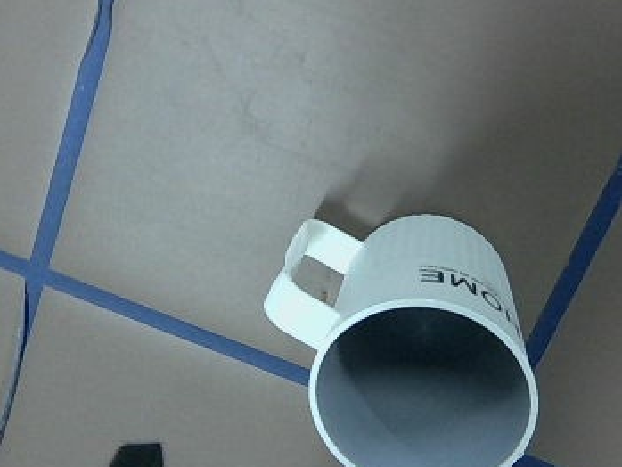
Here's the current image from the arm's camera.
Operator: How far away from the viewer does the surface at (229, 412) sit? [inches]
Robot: 16.8 inches
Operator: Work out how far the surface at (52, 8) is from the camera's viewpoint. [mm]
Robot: 359 millimetres
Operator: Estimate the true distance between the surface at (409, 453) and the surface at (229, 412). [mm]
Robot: 129 millimetres
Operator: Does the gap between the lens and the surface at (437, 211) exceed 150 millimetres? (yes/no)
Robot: yes
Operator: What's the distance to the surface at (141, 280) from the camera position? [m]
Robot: 0.405 metres
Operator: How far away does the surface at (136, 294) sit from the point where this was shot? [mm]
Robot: 409 millimetres
